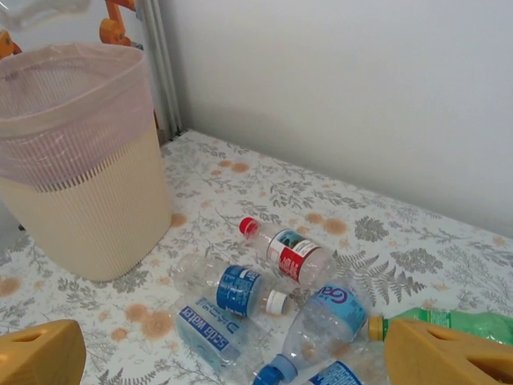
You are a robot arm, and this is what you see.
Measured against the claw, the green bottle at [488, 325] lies right.
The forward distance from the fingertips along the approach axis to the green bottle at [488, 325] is 22.6 centimetres.
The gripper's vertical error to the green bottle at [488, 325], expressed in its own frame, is 21.9 centimetres down.
